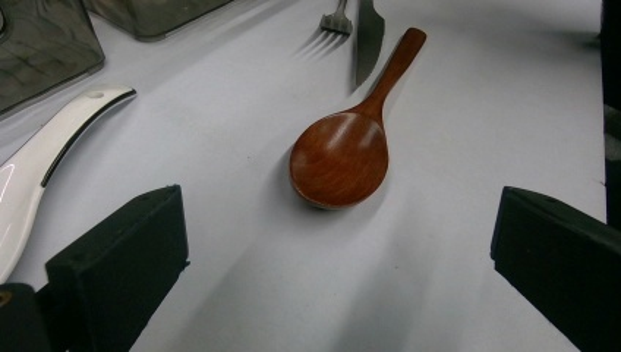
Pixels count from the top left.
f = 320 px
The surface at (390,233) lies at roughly 13.8 cm from the camera.
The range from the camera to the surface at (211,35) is 20.4 cm.
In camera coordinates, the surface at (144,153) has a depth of 14.3 cm.
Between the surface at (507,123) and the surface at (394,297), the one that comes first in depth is the surface at (394,297).
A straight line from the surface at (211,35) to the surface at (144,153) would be 10.1 cm long.
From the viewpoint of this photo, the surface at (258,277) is 11.8 cm away.
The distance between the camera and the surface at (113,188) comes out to 13.0 cm.
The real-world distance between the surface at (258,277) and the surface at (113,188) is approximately 7.1 cm.
